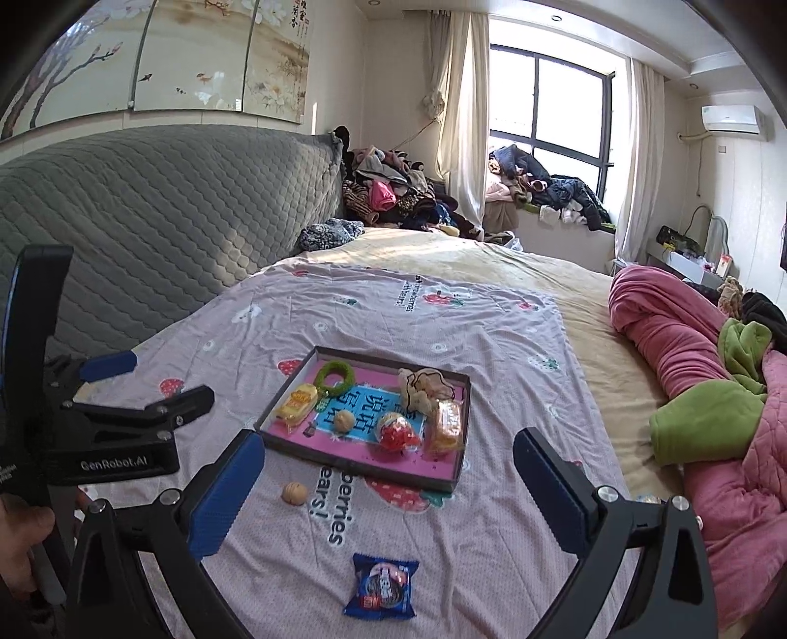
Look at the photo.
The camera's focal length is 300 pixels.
[request] Report the point-to-point distance between the strawberry-print sheet @ column 493, row 568 and the small sweet @ column 394, row 433.
(A) 0.75 m
(B) 0.33 m
(C) 0.22 m
(D) 0.50 m
[reply] (C) 0.22 m
[request] Can you estimate how wide the small sweet @ column 394, row 433 actually is?
(A) 0.05 m
(B) 0.11 m
(C) 0.02 m
(D) 0.24 m
[reply] (A) 0.05 m
